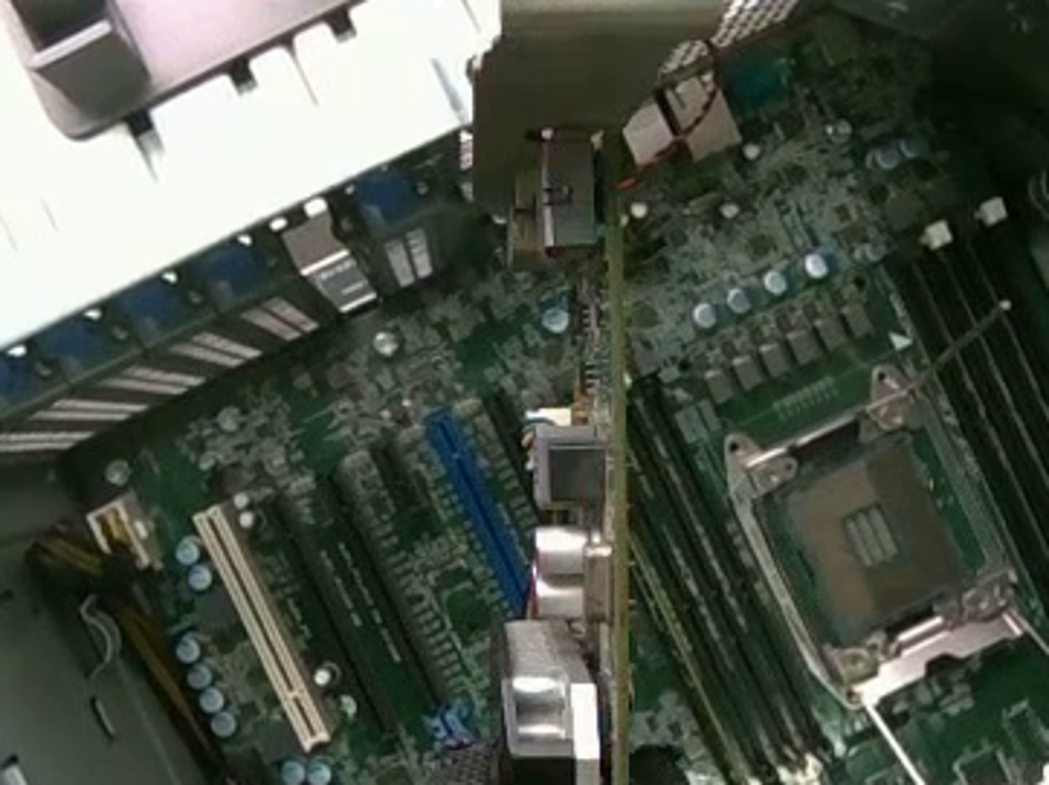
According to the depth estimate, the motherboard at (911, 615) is 38.6 cm from the camera.
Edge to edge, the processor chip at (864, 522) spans 4.7 cm.
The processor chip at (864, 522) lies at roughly 38.7 cm from the camera.
